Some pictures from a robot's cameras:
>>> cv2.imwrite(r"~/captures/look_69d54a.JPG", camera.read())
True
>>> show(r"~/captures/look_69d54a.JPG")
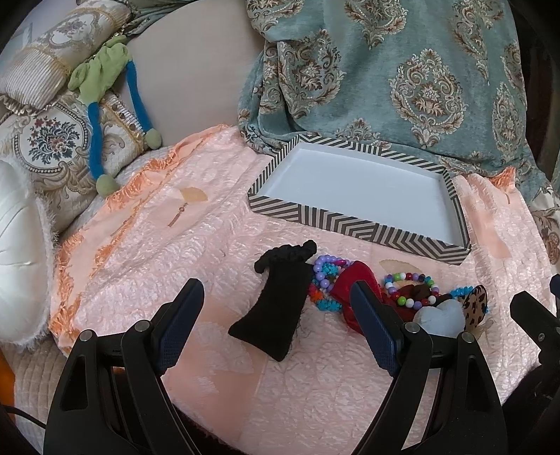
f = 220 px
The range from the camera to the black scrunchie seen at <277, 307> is 0.187 meters.
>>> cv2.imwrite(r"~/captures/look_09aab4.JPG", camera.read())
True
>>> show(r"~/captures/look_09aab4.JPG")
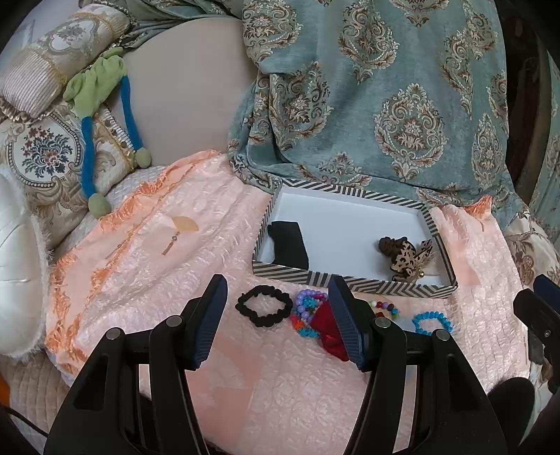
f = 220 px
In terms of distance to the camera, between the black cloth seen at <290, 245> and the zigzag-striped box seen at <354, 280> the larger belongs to the black cloth.
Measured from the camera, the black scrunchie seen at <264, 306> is 0.273 meters away.
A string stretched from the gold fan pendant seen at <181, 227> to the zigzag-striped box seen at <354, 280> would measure 0.320 meters.
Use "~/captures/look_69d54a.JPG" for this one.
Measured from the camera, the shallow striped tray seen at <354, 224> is 0.261 meters away.
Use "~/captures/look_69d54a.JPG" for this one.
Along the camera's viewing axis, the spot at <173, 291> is 0.211 meters out.
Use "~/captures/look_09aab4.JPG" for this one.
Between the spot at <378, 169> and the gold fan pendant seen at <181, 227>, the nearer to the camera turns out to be the gold fan pendant seen at <181, 227>.
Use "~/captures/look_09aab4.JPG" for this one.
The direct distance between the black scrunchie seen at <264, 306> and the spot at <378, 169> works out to 0.421 meters.
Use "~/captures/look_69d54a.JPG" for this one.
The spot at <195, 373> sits 0.166 meters from the camera.
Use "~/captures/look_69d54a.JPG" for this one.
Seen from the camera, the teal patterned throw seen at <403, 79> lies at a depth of 0.358 meters.
